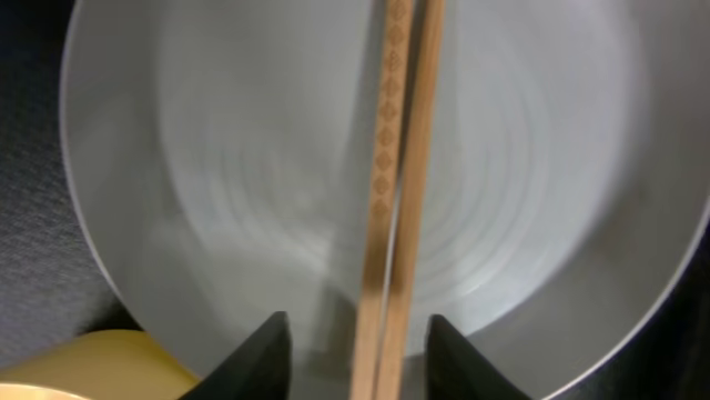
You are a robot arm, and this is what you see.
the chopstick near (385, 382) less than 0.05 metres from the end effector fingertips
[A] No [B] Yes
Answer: B
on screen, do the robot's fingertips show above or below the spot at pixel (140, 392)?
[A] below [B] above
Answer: B
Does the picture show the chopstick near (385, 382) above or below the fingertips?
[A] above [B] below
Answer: B
